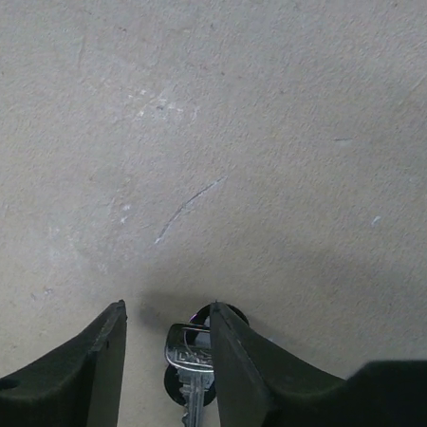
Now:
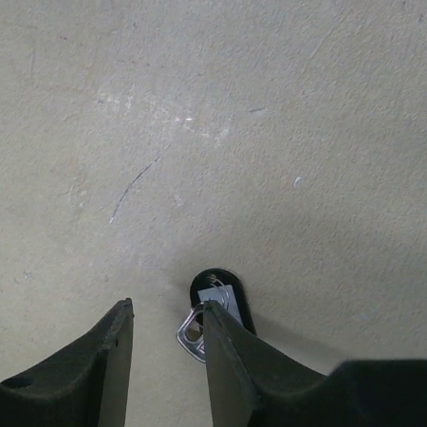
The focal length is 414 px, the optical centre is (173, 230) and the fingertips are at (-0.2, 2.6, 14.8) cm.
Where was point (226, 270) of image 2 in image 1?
[283, 305]
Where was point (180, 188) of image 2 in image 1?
[243, 214]
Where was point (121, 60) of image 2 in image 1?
[191, 64]
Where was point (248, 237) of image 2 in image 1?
[312, 274]
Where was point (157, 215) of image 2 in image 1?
[211, 241]
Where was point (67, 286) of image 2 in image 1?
[95, 307]
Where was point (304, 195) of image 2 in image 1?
[381, 236]
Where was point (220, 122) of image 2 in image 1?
[299, 148]
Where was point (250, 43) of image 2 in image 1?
[345, 65]
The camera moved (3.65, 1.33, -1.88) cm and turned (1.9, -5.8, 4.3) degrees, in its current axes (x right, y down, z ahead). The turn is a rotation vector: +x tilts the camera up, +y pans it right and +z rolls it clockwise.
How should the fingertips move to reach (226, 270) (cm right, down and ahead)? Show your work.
Same point in image 1: (283, 305)
Lens distortion: small
Without the rotation = (283, 305) rotated by (-1.9, 5.8, -4.3) degrees = (336, 312)
Shift in x = 336 - 226 = 110 px
Pixels from centre = 336 - 173 = 163 px
Depth = (focal length * move right - pixels from centre * move ahead) / shift = (414 * 3.65 - 163 * (-1.88)) / 110 = (1511.1 - (-306.44)) / 110 = 1817.54 / 110 = 16.5 cm
Right of the camera = (x - centre x) * depth / focal length = (226 - 173) * 16.5 / 414 = 2.1 cm
Down from the camera = (y - centre y) * depth / focal length = (270 - 230) * 16.5 / 414 = 1.6 cm
From the fingertips = (right, down, depth) - fingertips = (2.1, 1.6, 16.5) - (-0.2, 2.6, 14.8) = (2.3, -1.0, 1.7) cm
Between the fingers? no
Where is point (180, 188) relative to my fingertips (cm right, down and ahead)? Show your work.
Same point in image 1: (243, 214)
Lens distortion: small
Without the rotation = (243, 214) rotated by (-1.9, 5.8, -4.3) degrees = (286, 221)
Shift in x = 286 - 180 = 106 px
Pixels from centre = 286 - 173 = 113 px
Depth = (focal length * move right - pixels from centre * move ahead) / shift = (414 * 3.65 - 113 * (-1.88)) / 106 = (1511.1 - (-212.44)) / 106 = 1723.54 / 106 = 16.3 cm
Right of the camera = (x - centre x) * depth / focal length = (180 - 173) * 16.3 / 414 = 0.3 cm
Down from the camera = (y - centre y) * depth / focal length = (188 - 230) * 16.3 / 414 = -1.7 cm
From the fingertips = (right, down, depth) - fingertips = (0.3, -1.7, 16.3) - (-0.2, 2.6, 14.8) = (0.5, -4.3, 1.5) cm
Between the fingers? no
